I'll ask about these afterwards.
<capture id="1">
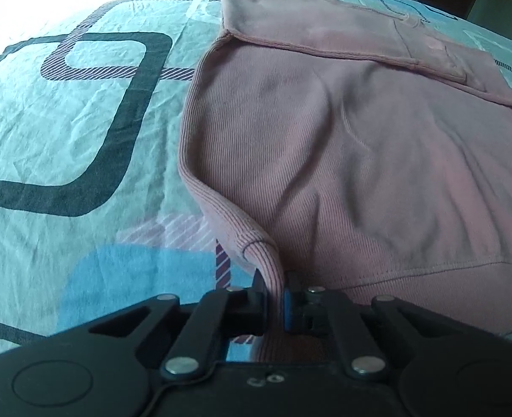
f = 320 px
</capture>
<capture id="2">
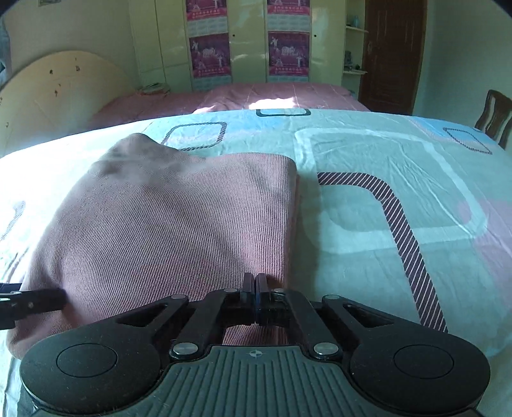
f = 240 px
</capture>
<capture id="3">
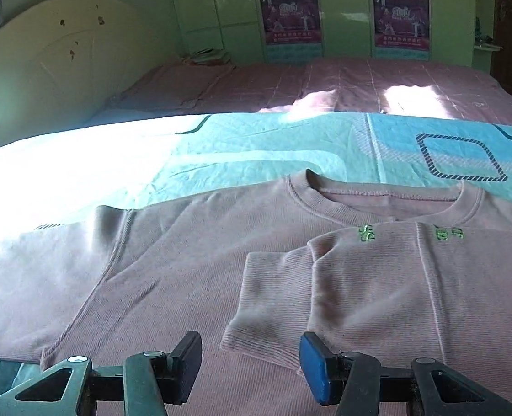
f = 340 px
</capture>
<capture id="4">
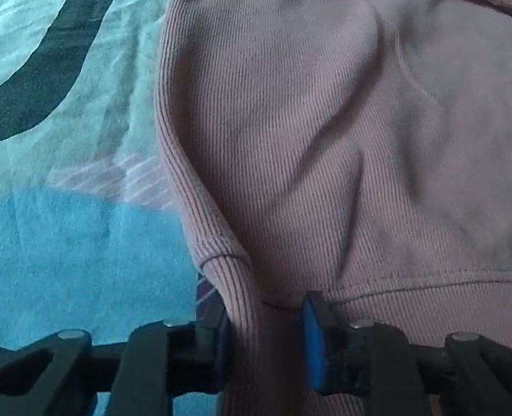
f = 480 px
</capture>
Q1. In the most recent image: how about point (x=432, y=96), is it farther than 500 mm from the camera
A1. No.

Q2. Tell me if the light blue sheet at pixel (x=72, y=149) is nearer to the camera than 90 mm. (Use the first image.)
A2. No.

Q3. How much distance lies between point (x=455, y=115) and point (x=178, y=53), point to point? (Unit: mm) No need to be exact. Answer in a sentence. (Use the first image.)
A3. From point (x=455, y=115) to point (x=178, y=53) it is 312 mm.

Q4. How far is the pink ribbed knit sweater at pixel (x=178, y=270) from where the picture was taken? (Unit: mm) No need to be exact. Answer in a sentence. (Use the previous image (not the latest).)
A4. Measured from the camera, the pink ribbed knit sweater at pixel (x=178, y=270) is 274 mm away.

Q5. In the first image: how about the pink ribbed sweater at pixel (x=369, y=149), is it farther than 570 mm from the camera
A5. No.

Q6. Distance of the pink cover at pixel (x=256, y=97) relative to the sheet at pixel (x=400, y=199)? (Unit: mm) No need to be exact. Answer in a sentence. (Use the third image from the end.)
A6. The distance of the sheet at pixel (x=400, y=199) from the pink cover at pixel (x=256, y=97) is about 1298 mm.

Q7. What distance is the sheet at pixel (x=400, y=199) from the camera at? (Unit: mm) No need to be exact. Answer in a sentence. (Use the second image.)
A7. Seen from the camera, the sheet at pixel (x=400, y=199) lies at a depth of 232 mm.

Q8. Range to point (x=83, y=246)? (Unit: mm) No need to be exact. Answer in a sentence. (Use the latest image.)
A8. Looking through the camera, point (x=83, y=246) is about 154 mm away.

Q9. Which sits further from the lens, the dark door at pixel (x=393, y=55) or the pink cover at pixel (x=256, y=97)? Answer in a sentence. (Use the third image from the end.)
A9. Between the pink cover at pixel (x=256, y=97) and the dark door at pixel (x=393, y=55), the one lying at greater depth is the dark door.

